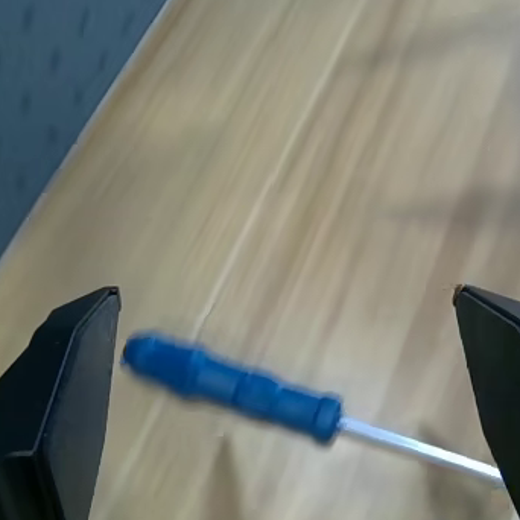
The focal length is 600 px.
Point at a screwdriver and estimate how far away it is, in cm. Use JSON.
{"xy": [183, 367], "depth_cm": 23.8}
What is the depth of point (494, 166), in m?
0.264
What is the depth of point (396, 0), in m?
0.307
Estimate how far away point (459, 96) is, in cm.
28.1
